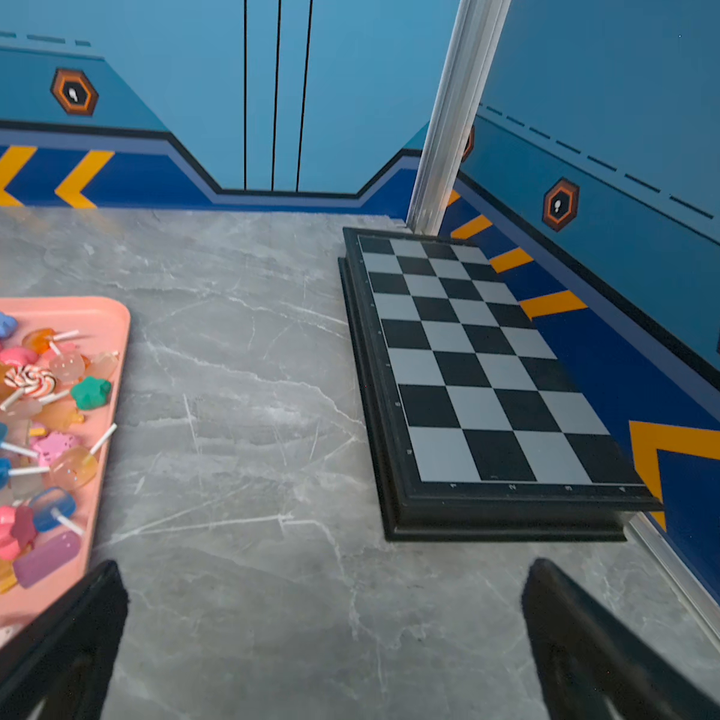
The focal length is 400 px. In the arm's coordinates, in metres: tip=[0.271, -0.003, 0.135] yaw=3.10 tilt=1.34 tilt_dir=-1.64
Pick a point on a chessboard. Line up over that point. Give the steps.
Chessboard: pixel (498, 458)
Spot straight below the gripper: (291, 714)
Gap right in the picture ≈ 0.115 m
Gap up in the picture ≈ 0.109 m
Picture right, in the arm's axes = (cos(yaw), sin(yaw)) = (cos(3.10), sin(3.10)) = (-0.999, 0.042)
Picture up, in the arm's axes = (-sin(yaw), cos(yaw)) = (-0.042, -0.999)
Move = gap right · picture right + gap up · picture up = 0.115 · (-0.999, 0.042) + 0.109 · (-0.042, -0.999) = (-0.119, -0.104) m
New position = tip + move = (0.271, -0.003) + (-0.119, -0.104) = (0.152, -0.107) m
Length of the move = √((-0.119)² + (-0.104)²) = 0.158 m
Lined up already (within 0.02 m)? 0.158 ≥ 0.02, so no
